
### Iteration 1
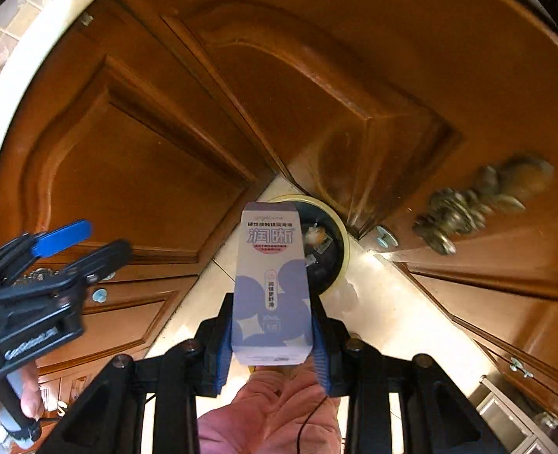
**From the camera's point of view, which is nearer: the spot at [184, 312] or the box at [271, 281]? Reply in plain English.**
The closer one is the box at [271, 281].


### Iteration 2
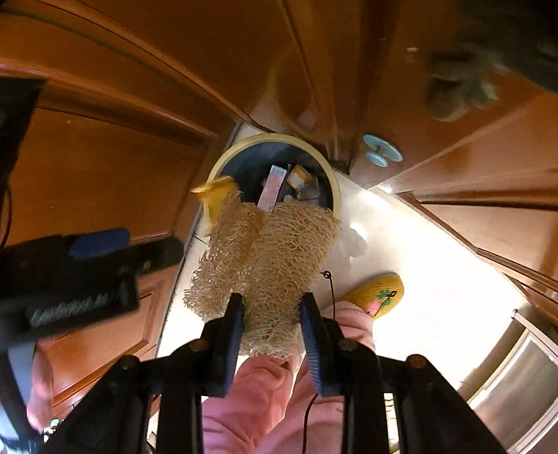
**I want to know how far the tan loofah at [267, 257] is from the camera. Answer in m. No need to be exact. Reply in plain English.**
It's roughly 0.12 metres from the lens.


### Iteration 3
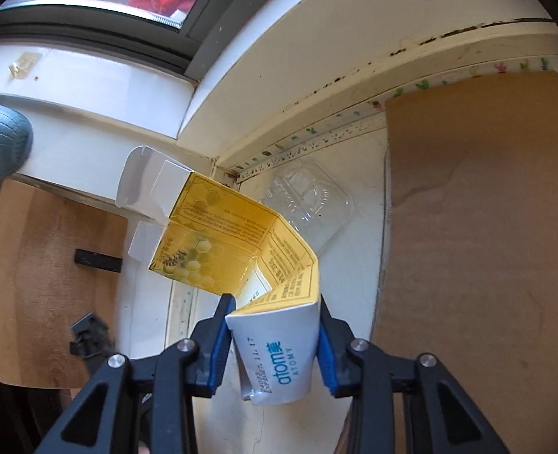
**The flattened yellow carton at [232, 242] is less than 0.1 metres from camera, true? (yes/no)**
no

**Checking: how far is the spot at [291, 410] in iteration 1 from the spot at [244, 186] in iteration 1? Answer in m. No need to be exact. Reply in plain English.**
About 0.57 metres apart.

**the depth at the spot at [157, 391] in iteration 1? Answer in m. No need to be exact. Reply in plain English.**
I'd say 0.05 metres.

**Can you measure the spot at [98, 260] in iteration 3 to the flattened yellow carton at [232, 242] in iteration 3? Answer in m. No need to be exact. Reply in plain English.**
Estimated: 0.26 metres.

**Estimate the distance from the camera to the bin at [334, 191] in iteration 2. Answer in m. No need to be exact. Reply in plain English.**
0.37 metres or so.

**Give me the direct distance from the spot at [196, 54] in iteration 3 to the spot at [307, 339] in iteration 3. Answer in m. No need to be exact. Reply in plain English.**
That's roughly 0.40 metres.

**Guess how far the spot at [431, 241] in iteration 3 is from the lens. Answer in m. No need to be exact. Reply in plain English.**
The depth is 0.12 metres.

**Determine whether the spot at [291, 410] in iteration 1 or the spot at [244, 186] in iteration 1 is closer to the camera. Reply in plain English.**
The spot at [291, 410] in iteration 1, it seems.

